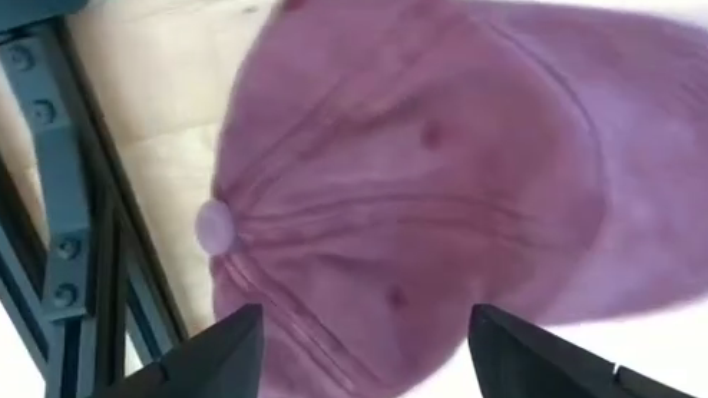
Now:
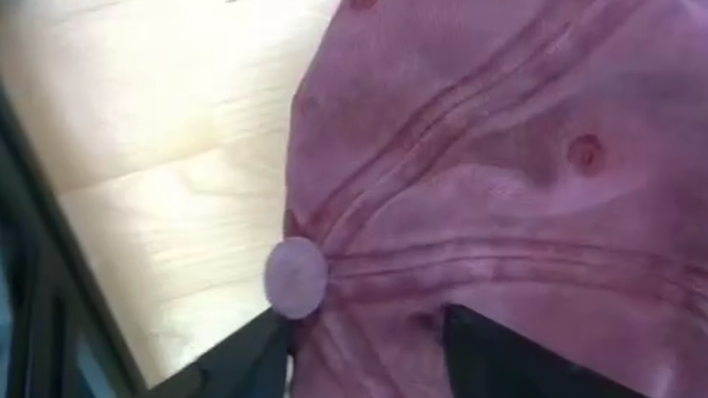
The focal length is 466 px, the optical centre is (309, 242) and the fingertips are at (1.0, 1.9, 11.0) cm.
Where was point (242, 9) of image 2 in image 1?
[252, 19]
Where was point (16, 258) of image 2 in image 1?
[92, 188]
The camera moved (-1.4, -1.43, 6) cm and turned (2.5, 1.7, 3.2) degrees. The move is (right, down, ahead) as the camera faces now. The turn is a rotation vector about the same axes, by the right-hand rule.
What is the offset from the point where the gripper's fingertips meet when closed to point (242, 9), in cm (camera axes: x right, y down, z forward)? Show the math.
Match in image 1: (252, 19)
Lens distortion: small
Corrected for the turn = (252, 19) rotated by (-2.5, -1.7, -3.2) degrees = (228, 46)
Shift in y = 46 − 9 = 37 px
Pixels from centre = 46 − 242 = -196 px
Depth = (focal length × move down − pixels from centre × move ahead) ÷ shift = (466 × (-1.43) − (-196) × 6) ÷ 37 = (-666.38 − (-1176)) ÷ 37 = 509.62 ÷ 37 = 13.8 cm
Right of the camera = (x − centre x) × depth ÷ focal length = (242 − 309) × 13.8 ÷ 466 = -2.0 cm
Down from the camera = (y − centre y) × depth ÷ focal length = (9 − 242) × 13.8 ÷ 466 = -6.9 cm
From the fingertips = (right, down, depth) − fingertips = (-2.0, -6.9, 13.8) − (1.0, 1.9, 11.0) = (-3.0, -8.8, 2.8) cm
Would the fingertips close on that exact spot? no
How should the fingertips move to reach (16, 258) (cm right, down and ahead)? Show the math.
Match in image 1: (92, 188)
Lens distortion: small
Corrected for the turn = (92, 188) rotated by (-2.5, -1.7, -3.2) degrees = (74, 221)
Shift in x = 74 − 16 = 58 px
Pixels from centre = 74 − 309 = -235 px
Depth = (focal length × move right − pixels from centre × move ahead) ÷ shift = (466 × (-1.4) − (-235) × 6) ÷ 58 = (-652.4 − (-1410)) ÷ 58 = 757.6 ÷ 58 = 13.1 cm
Right of the camera = (x − centre x) × depth ÷ focal length = (16 − 309) × 13.1 ÷ 466 = -8.2 cm
Down from the camera = (y − centre y) × depth ÷ focal length = (258 − 242) × 13.1 ÷ 466 = 0.4 cm
From the fingertips = (right, down, depth) − fingertips = (-8.2, 0.4, 13.1) − (1.0, 1.9, 11.0) = (-9.2, -1.5, 2.1) cm
Would the fingertips close on that exact spot? no
